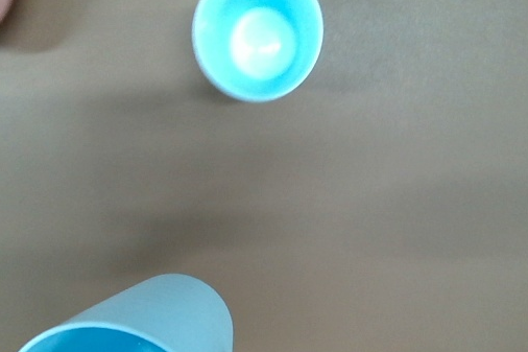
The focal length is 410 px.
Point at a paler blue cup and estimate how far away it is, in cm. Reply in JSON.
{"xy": [257, 28], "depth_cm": 31.0}
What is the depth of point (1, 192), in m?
0.375
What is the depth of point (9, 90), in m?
0.342
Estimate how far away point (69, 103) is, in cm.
34.3
